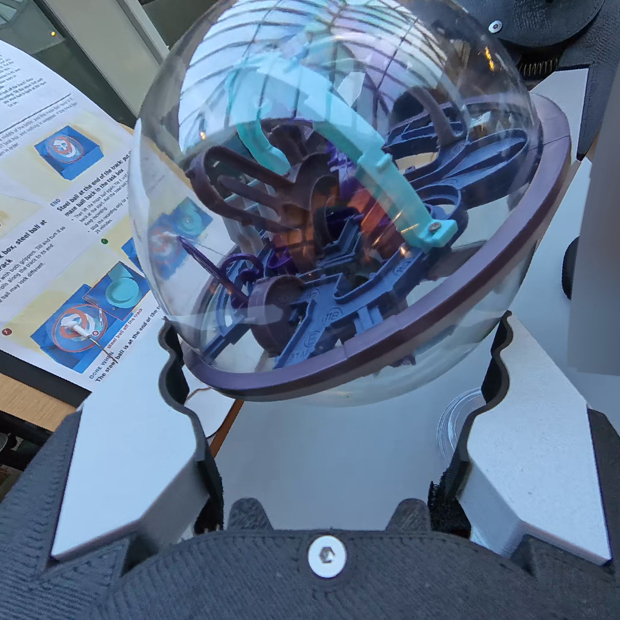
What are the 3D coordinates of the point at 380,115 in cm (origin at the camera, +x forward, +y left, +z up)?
(9.2, -2.0, 5.4)

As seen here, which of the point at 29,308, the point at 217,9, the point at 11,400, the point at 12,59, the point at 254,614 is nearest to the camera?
the point at 254,614

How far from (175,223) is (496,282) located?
9.6 centimetres

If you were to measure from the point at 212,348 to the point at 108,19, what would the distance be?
571.0 centimetres

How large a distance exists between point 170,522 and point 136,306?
37.5 cm

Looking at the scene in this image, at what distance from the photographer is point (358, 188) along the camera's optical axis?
92mm

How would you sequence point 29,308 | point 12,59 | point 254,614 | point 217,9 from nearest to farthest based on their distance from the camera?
point 254,614, point 217,9, point 29,308, point 12,59

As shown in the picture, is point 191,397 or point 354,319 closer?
point 354,319

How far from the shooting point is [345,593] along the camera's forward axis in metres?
0.043

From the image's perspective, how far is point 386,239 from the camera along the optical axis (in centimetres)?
9.0

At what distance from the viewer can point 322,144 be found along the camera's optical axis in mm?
96

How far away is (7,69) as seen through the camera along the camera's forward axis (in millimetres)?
397

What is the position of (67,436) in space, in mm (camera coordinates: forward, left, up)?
(78, 55, -30)

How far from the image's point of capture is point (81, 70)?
397.8cm

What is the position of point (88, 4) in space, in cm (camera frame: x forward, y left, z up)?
(402.2, 238.9, 333.0)

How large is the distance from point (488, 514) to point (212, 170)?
11.2 cm

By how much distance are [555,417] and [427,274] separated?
0.153ft

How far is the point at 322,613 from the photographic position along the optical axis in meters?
0.041

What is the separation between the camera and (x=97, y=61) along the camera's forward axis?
407.5 centimetres

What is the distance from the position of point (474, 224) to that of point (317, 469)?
33.3 centimetres

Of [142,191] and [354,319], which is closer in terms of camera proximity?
[354,319]

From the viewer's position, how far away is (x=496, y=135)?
0.296 ft
